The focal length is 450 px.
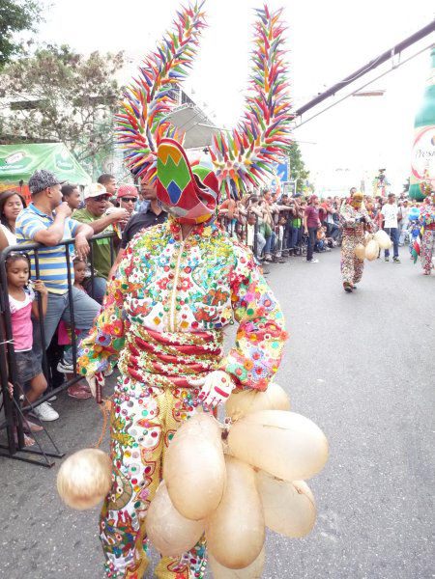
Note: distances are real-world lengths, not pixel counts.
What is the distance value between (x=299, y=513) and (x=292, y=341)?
169 inches

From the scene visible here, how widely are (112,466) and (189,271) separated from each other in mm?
816

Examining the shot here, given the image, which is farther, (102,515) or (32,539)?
(32,539)

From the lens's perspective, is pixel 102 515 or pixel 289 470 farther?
pixel 102 515

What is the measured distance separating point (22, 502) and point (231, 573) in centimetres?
170

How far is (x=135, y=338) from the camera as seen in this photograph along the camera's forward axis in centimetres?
182

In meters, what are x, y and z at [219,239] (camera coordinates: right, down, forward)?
(0.01, -0.20, 1.82)

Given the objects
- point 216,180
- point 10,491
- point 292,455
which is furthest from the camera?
point 10,491

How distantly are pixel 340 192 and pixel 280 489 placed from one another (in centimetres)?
4378

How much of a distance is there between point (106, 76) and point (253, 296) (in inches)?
814

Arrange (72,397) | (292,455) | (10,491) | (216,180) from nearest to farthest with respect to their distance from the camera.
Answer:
(292,455) < (216,180) < (10,491) < (72,397)

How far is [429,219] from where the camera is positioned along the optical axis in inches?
411

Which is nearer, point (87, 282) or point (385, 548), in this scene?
point (385, 548)

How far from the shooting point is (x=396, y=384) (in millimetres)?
4375

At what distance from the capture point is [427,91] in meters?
28.1

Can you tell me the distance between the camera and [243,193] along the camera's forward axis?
1.90 m

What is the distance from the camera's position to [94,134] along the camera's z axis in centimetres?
2031

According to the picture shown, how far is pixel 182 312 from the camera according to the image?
171 centimetres

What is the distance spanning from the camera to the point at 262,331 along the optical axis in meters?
1.72

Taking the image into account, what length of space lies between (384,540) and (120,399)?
164 centimetres

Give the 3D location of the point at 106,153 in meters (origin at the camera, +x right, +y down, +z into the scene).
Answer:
(-5.16, -6.34, 20.86)

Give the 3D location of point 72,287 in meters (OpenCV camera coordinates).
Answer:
(-1.19, -0.02, 3.67)

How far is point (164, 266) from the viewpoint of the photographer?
1768 mm
